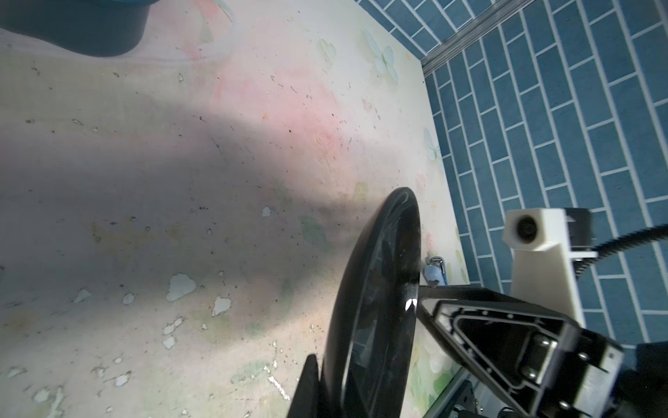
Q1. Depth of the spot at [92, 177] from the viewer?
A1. Around 16 centimeters.

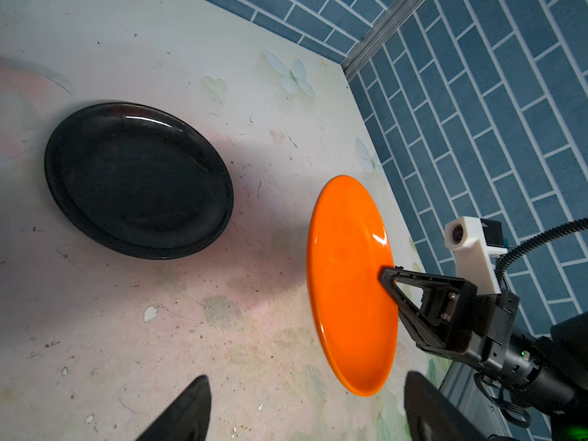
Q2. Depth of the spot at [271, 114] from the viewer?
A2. Around 42 centimeters.

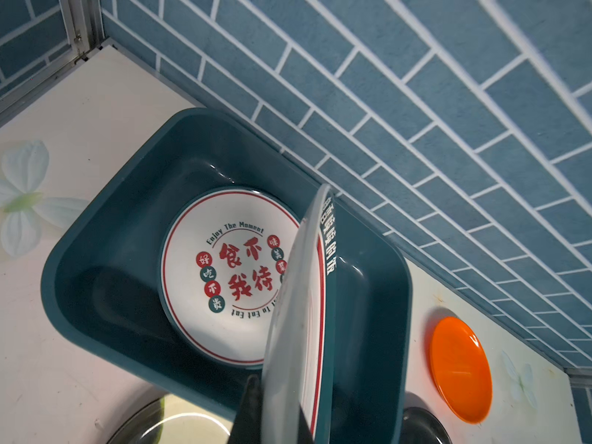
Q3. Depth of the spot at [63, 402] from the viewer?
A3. Around 18 centimeters.

